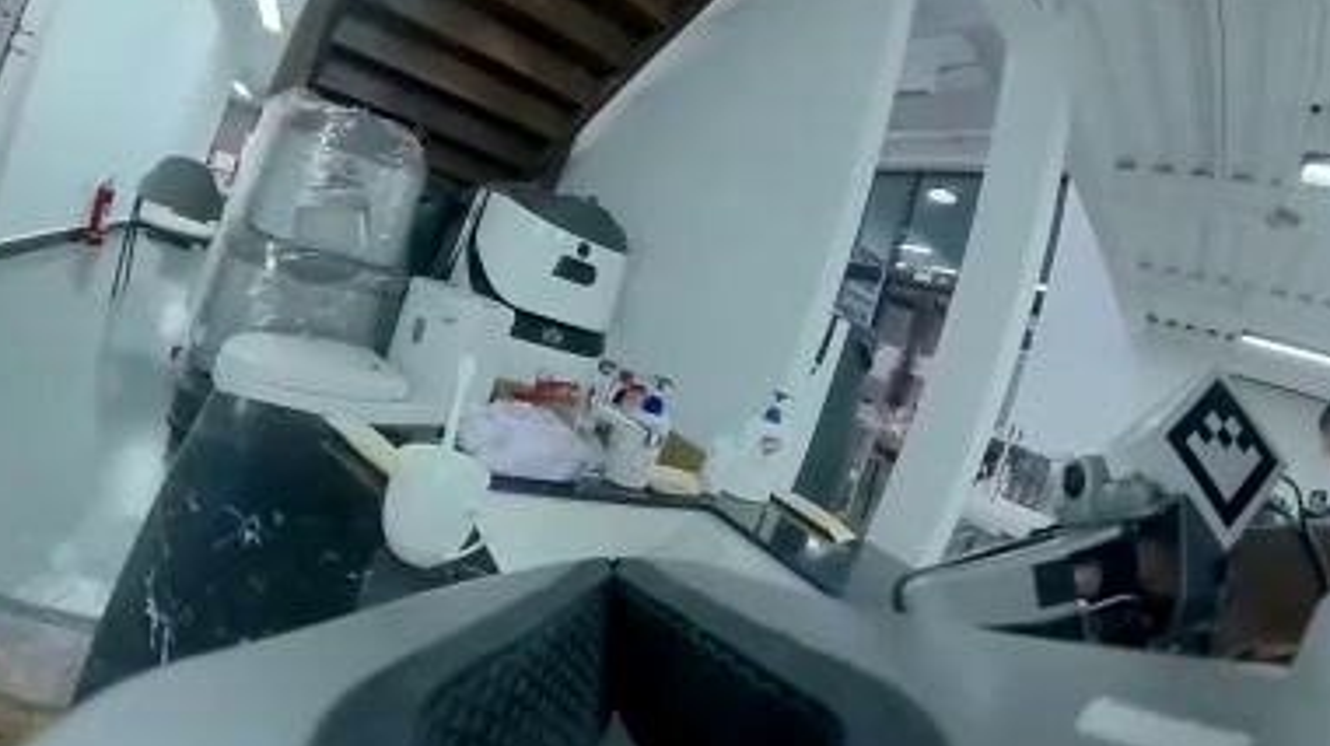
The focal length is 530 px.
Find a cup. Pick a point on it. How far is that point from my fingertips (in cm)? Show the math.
Where the fingertips would meet: at (658, 555), depth ≈ 11.0 cm
Cup: at (435, 485), depth ≈ 38.5 cm
Ahead = object depth - fingertip depth = 38.5 - 11.0 = 27.5 cm
Right of the fingertips ≈ -15.2 cm
Down from the fingertips ≈ 8.0 cm
Distance = √(ahead² + right² + down²) = √(27.5² + (-15.2)² + 8.0²) = 32.4 cm
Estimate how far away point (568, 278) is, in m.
1.735
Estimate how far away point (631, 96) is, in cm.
234.9
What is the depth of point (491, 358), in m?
1.327
